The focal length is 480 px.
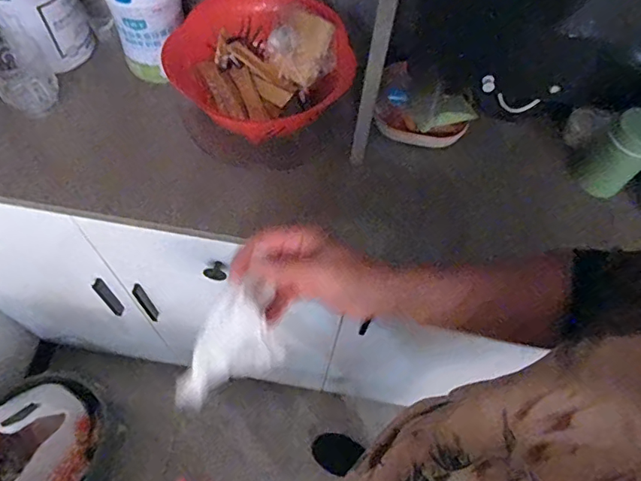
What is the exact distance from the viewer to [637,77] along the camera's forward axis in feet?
2.060

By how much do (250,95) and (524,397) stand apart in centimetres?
52.5

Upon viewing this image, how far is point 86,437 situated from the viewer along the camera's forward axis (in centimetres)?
119.6

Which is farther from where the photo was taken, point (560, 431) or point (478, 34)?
point (478, 34)

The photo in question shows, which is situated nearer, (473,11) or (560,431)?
(560,431)

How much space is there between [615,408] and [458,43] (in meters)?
0.584

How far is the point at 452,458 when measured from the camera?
302 millimetres

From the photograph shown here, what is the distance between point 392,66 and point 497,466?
1.884ft

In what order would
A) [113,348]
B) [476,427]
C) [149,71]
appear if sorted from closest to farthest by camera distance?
[476,427]
[149,71]
[113,348]

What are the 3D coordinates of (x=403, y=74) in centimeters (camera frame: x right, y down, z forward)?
(12.1, -24.5, 71.6)

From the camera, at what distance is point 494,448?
0.282m

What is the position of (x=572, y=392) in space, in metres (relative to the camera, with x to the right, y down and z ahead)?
(0.136, 0.082, 0.263)

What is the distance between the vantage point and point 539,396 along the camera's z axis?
11.00 inches

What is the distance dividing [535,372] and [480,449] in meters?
0.056

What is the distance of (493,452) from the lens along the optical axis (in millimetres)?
281

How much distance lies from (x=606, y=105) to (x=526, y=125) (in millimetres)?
108

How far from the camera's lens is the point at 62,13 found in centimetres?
70.8

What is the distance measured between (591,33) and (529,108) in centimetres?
13.4

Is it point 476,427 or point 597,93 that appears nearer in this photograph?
point 476,427

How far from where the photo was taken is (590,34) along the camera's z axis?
618 millimetres

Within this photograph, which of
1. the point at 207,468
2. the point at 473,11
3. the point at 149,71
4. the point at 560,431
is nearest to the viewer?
the point at 560,431

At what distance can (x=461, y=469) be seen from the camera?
0.291 meters

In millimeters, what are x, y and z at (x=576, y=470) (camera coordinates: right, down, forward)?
(126, 113, 240)
